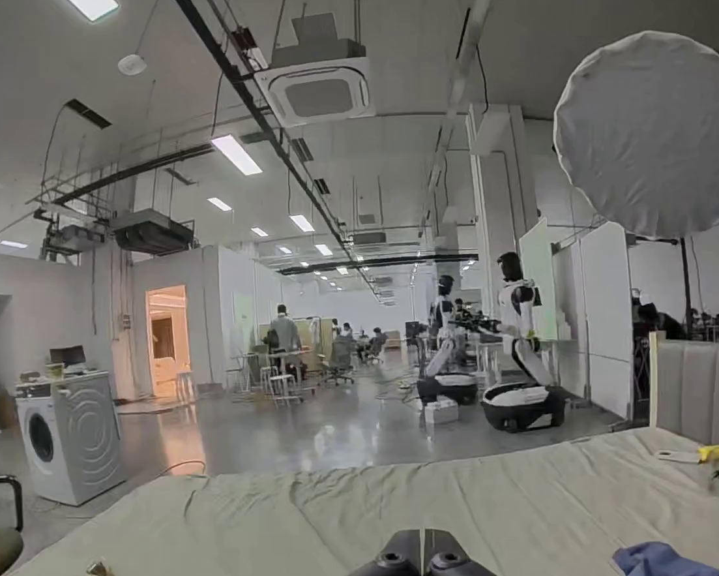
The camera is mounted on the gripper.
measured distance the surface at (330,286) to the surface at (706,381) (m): 7.31
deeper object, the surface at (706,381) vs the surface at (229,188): surface at (229,188)
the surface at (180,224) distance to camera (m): 7.32
